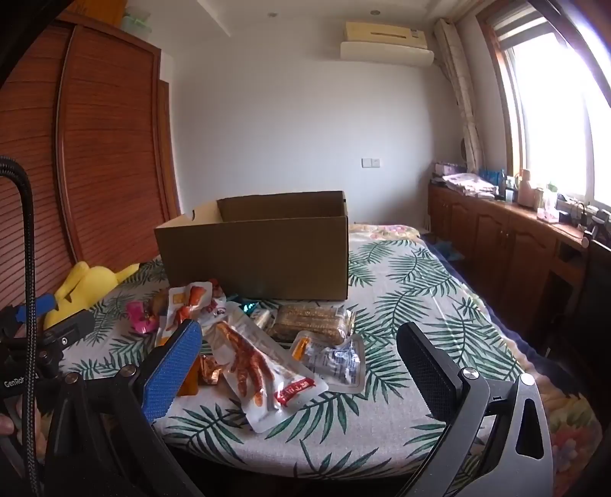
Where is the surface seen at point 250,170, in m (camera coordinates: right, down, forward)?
(-0.456, -0.779, 2.094)

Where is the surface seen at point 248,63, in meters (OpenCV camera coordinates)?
(-0.482, -1.822, 1.674)

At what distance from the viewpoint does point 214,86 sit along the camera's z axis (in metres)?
1.778

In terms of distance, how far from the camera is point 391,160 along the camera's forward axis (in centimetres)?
194.7

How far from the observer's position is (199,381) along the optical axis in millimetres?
201

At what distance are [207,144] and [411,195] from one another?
6.715 ft

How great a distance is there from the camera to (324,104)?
71.28 inches

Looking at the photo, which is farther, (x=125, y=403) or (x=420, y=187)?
(x=420, y=187)

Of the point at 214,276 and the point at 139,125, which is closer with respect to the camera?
the point at 214,276

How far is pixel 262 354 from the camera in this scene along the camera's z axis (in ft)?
0.704

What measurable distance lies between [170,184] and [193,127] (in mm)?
623

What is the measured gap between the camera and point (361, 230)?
4.616 ft

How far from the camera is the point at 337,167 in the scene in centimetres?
202.7

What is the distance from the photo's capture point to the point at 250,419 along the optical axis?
0.156 m

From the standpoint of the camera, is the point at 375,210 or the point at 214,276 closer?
the point at 214,276

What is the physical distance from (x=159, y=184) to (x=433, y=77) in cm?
255.4

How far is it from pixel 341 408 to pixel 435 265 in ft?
1.080

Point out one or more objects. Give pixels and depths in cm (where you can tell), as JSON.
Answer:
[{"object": "window", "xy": [553, 114]}, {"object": "silver-blue packet", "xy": [336, 361], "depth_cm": 20.8}, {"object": "long clear chicken-foot pouch", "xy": [263, 371]}]
